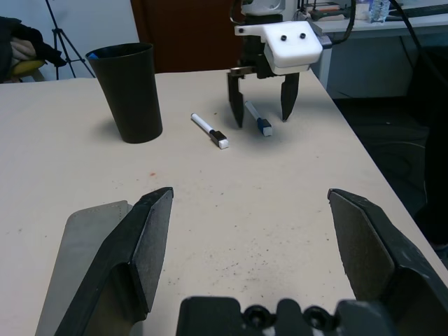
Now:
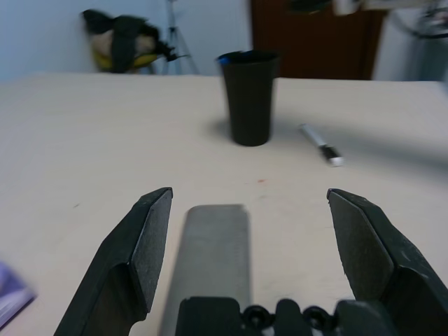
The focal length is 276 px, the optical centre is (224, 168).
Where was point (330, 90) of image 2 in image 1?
[219, 80]
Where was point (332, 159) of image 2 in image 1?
[219, 142]
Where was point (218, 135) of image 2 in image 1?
[107, 136]
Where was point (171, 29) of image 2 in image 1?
[54, 32]
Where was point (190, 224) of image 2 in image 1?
[68, 232]
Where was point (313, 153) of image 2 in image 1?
[205, 140]
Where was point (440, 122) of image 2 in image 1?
[309, 98]
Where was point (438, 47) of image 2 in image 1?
hidden
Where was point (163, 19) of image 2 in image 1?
[42, 20]
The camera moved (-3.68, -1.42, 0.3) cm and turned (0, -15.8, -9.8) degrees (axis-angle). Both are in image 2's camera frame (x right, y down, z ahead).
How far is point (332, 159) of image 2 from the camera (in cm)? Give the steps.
Same point in image 1: (219, 142)
Lens distortion: small
Corrected for the turn = (219, 142) rotated by (0, 15.8, 9.8) degrees = (301, 147)
Parallax in x = 301 - 332 = -31 px
Pixels from centre = 301 - 224 = 77 px
Depth = (focal length * move right - pixels from centre * move ahead) / parallax = (276 * (-3.68) - 77 * 0.3) / (-31) = (-1015.68 - 23.1) / (-31) = -1038.78 / (-31) = 33.5 cm
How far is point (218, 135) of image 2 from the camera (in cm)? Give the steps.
Same point in image 1: (107, 136)
Lens distortion: small
Corrected for the turn = (107, 136) rotated by (0, 15.8, 9.8) degrees = (195, 126)
Parallax in x = 195 - 218 = -23 px
Pixels from centre = 195 - 224 = -29 px
Depth = (focal length * move right - pixels from centre * move ahead) / parallax = (276 * (-3.68) - (-29) * 0.3) / (-23) = (-1015.68 - (-8.7)) / (-23) = -1006.98 / (-23) = 43.8 cm
